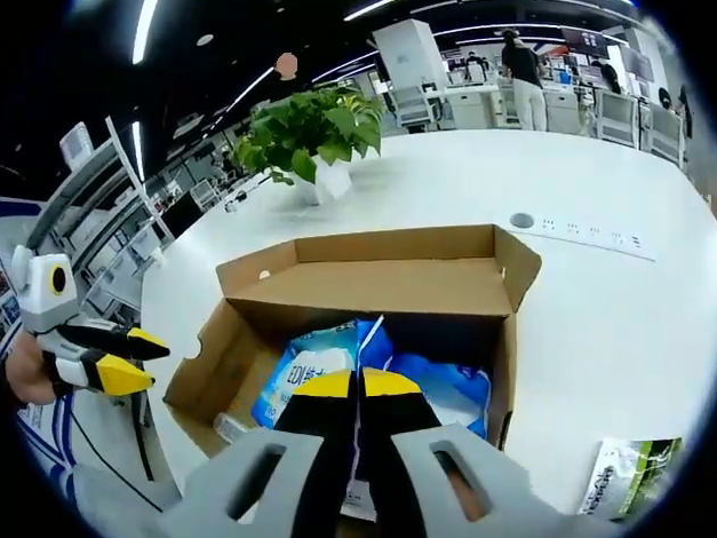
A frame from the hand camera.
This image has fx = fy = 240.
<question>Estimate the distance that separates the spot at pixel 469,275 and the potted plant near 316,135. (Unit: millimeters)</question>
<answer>About 423 mm, straight-line.</answer>
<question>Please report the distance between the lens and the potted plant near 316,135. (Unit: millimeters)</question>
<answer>The depth is 451 mm.</answer>
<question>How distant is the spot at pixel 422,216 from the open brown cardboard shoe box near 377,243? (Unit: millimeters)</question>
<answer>Around 131 mm.</answer>
